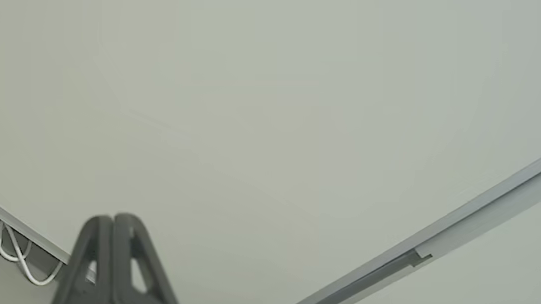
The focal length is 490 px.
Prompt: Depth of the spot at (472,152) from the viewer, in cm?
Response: 82.7 centimeters

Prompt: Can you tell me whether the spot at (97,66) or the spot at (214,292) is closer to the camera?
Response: the spot at (97,66)

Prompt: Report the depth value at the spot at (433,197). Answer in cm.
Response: 85.8 centimeters

